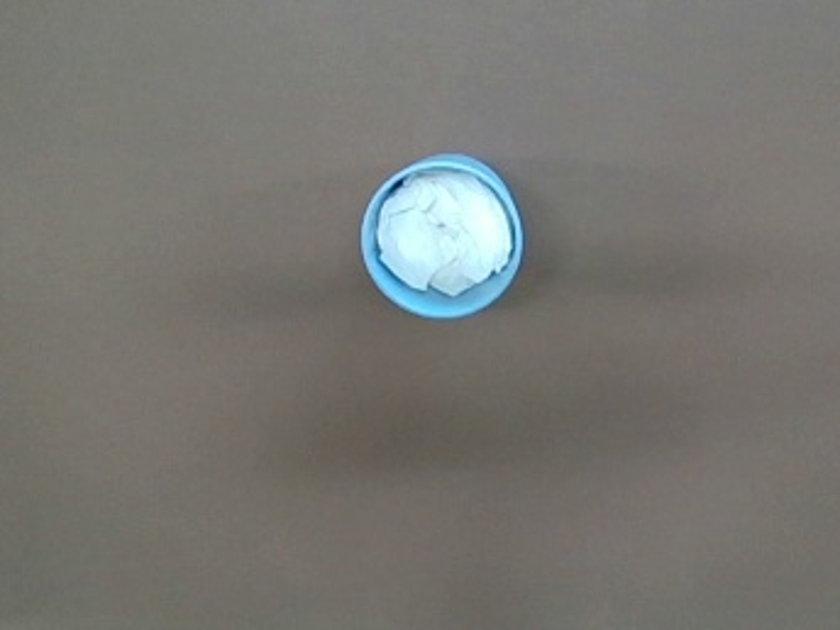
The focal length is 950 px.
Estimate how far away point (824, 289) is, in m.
0.579
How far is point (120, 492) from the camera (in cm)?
61.8
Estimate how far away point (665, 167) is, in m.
0.557
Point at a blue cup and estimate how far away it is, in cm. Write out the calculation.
Pixel: (426, 304)
Opposite edges: (370, 275), (514, 203)
Apparent span = sqrt((514 - 370)**2 + (275 - 203)**2) = 161 px
Real span ~ 8.2 cm
Distance = focal length * real span / apparent span = 950 * 8.2 / 161 = 48.4 cm
